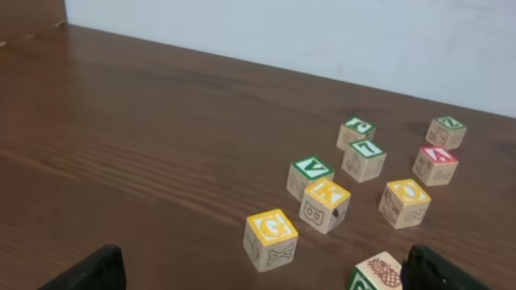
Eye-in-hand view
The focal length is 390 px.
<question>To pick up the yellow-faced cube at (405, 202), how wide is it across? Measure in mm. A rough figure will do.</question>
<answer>43</answer>
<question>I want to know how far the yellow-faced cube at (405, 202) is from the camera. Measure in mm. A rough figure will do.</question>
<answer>333</answer>
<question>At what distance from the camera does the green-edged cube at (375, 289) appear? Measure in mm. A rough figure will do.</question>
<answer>256</answer>
